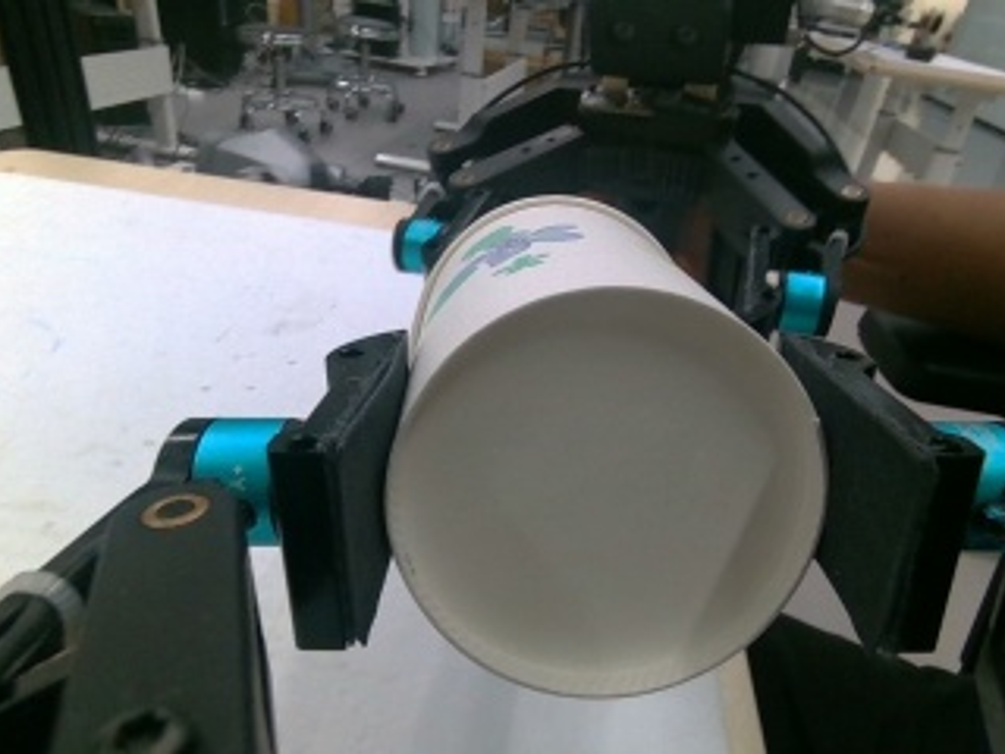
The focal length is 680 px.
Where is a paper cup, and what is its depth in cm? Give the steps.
Position in the image: (607, 475)
Edges: (436, 623), (723, 310)
Apparent span = sqrt((723 - 436)^2 + (623 - 310)^2) = 425 px
True span: about 5.1 cm
Distance = focal length * true span / apparent span = 680 * 5.1 / 425 = 8.2 cm
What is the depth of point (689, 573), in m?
0.084
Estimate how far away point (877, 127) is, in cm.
325.7
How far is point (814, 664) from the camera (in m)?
0.340
